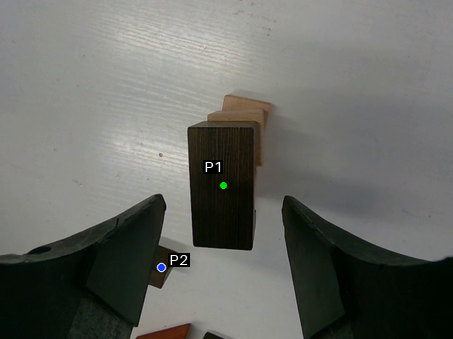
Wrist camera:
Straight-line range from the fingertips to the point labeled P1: 26 millimetres.
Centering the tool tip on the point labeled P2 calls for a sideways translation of 48 millimetres left.
